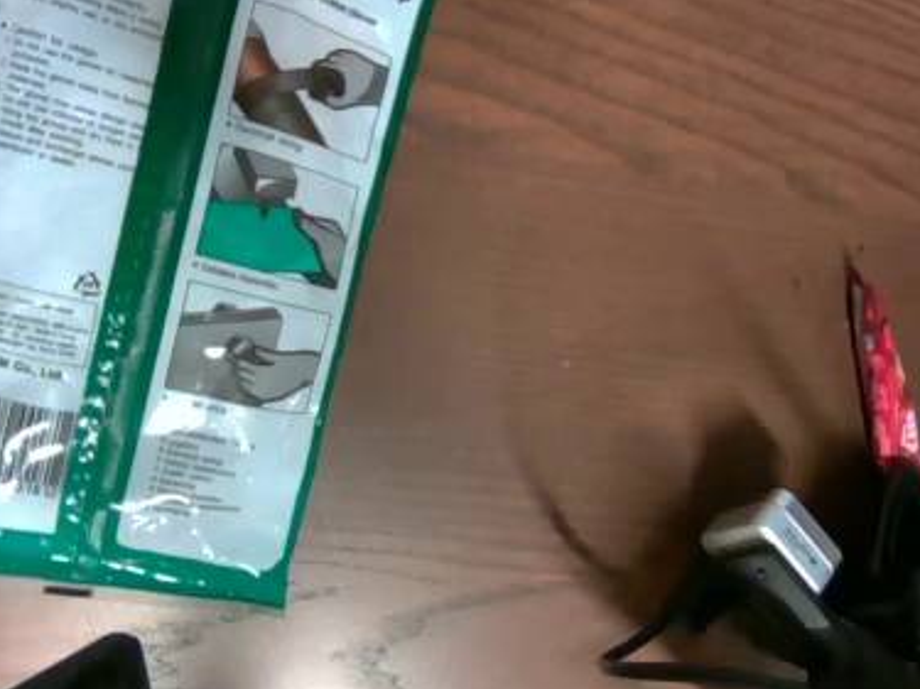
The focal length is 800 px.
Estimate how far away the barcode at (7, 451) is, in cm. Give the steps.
Physical size ≈ 3.0 cm
Opposite edges: (1, 487), (17, 402)
Size in the image = √((17 − 1)² + (487 − 402)²) = 86 px
Distance = focal length × physical size ÷ size in the image = 800 × 3.0 ÷ 86 = 27.9 cm
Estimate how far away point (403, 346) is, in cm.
31.6
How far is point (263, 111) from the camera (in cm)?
26.9
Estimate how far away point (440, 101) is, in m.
0.302
